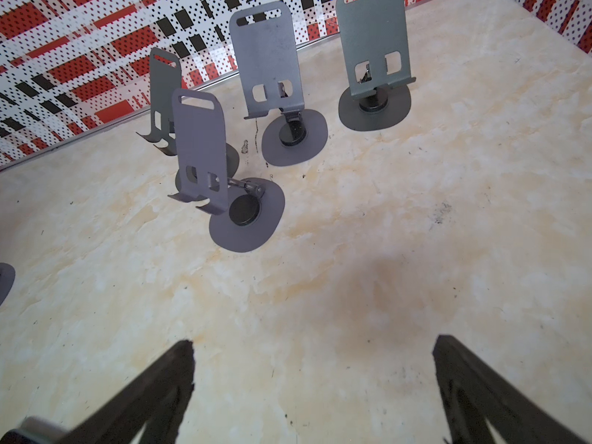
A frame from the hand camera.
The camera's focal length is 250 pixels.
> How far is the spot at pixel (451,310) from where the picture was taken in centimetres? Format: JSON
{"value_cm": 17.4}
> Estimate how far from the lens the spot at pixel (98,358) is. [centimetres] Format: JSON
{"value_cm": 25.0}
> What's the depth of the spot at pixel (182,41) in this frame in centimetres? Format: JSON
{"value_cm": 41.5}
